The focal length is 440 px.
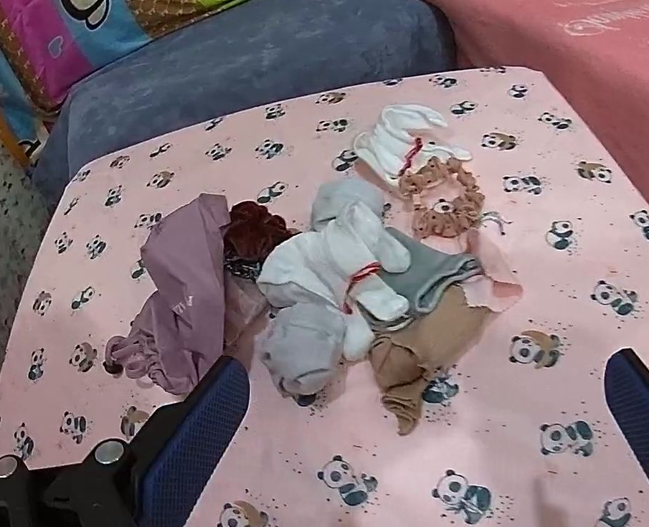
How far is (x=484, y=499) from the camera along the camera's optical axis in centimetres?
22.2

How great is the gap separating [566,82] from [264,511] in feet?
1.930

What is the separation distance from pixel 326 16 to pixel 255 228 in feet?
1.967

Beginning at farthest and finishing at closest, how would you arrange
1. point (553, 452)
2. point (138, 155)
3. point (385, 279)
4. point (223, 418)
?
point (138, 155), point (385, 279), point (553, 452), point (223, 418)

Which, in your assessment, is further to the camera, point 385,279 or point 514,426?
point 385,279

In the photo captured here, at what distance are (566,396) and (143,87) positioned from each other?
2.468 feet

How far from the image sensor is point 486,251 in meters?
0.293

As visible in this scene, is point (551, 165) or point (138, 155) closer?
point (551, 165)

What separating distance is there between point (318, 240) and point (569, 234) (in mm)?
200

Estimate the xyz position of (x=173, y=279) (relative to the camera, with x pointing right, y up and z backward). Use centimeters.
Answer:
(-10.2, -1.2, -28.5)

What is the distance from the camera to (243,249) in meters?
0.320

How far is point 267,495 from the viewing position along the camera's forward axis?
25.7 cm

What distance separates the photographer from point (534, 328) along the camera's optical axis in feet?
0.909

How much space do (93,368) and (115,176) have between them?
277 millimetres

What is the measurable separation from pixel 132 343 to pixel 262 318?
11.3 cm

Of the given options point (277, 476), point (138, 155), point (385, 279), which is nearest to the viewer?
point (277, 476)

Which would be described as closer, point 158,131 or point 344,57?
point 158,131

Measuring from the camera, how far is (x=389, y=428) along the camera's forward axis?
0.265m

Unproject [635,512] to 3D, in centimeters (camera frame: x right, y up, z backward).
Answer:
(17.2, -15.7, -18.4)

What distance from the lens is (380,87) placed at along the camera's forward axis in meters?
0.506

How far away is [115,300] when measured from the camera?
39.2cm

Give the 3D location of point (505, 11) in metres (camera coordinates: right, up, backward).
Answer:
(0.252, 0.376, -0.537)

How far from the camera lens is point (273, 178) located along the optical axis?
1.434 ft
